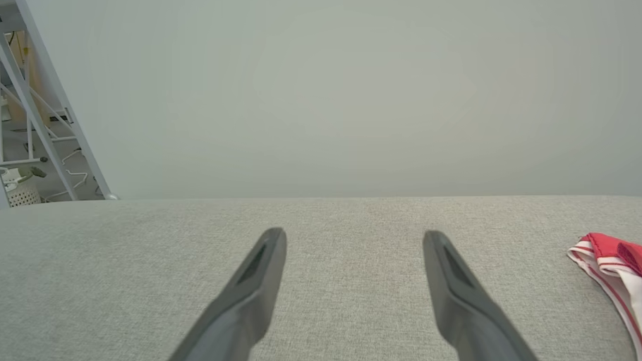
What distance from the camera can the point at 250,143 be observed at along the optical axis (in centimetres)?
70.7

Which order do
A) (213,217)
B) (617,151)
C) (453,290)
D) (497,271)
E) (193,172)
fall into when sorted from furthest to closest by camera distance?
(193,172)
(617,151)
(213,217)
(497,271)
(453,290)

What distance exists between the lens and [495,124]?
568 millimetres

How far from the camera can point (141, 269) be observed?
1.141 feet

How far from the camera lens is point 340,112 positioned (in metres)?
0.629

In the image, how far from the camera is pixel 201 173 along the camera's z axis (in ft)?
2.536

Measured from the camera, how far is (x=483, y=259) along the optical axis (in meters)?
0.304

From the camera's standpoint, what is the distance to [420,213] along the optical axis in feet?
1.313

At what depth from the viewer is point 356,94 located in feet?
1.993

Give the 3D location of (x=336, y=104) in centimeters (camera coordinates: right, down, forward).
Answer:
(2.7, -13.3, 62.5)

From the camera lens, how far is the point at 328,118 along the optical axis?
0.640 metres

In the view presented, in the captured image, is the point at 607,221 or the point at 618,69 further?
the point at 618,69

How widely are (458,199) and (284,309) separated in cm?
27.2

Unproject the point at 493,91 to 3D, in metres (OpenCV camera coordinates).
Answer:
(0.274, -0.142, 0.547)

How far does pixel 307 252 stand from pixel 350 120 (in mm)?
346

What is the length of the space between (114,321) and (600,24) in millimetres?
684

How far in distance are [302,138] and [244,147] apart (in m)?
0.125

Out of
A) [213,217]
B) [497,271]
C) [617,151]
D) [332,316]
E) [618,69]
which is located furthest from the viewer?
[617,151]

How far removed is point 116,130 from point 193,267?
1.885 feet

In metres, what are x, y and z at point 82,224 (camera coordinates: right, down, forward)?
(-0.315, 0.059, 0.467)

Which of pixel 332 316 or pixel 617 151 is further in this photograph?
pixel 617 151

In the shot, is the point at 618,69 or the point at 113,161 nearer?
the point at 618,69

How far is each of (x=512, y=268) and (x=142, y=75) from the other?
2.339ft
